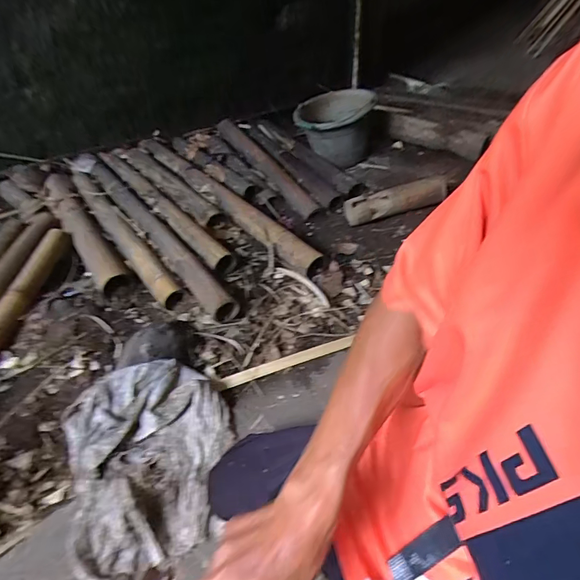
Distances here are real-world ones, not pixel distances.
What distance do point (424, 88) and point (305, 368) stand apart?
62.78 inches

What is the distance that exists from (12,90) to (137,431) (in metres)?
1.07

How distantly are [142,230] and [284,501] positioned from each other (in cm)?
91.3

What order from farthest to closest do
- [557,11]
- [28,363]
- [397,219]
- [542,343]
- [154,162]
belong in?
[557,11] > [154,162] > [397,219] > [28,363] > [542,343]

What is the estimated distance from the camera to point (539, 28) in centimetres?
218.0

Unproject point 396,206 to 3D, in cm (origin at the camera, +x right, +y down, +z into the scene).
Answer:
(32.4, -25.4, 121.5)

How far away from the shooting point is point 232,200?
1.18 meters

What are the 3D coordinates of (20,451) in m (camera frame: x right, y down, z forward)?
(-0.511, 0.305, 0.754)

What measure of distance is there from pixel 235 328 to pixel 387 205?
0.63m

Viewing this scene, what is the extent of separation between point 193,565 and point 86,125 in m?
1.30

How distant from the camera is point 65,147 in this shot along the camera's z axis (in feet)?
4.32

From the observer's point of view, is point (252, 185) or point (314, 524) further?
point (252, 185)

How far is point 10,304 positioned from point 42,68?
0.72 meters

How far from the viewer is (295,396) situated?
0.77m

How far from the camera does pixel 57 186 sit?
1229mm

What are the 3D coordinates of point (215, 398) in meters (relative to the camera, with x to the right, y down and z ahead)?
(-0.140, 0.203, 0.747)

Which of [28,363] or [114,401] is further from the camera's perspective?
[28,363]

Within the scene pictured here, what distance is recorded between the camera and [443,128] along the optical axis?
137.5 cm

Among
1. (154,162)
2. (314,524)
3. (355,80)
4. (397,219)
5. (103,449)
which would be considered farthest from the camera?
(355,80)

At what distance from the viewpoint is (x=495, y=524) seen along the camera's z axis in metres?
0.24

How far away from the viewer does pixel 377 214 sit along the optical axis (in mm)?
1213

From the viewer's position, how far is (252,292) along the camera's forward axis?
982mm

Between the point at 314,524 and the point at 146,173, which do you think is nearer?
the point at 314,524
